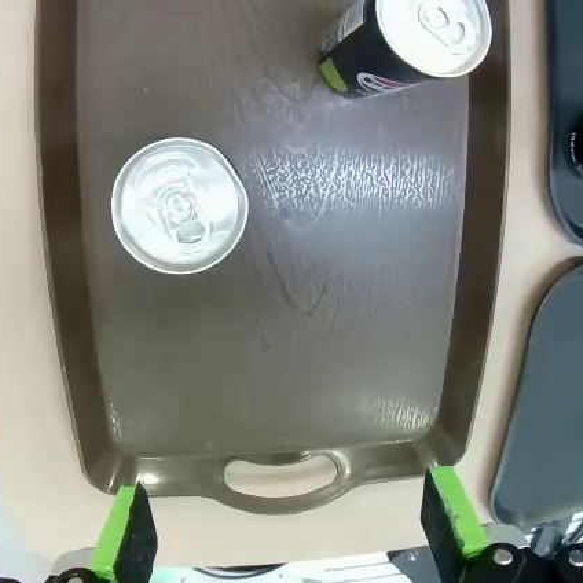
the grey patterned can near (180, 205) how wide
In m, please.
0.052 meters
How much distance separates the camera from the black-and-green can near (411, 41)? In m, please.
0.164 meters
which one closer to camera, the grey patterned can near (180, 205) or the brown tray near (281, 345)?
The grey patterned can
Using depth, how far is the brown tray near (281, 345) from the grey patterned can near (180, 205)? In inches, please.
6.6 inches
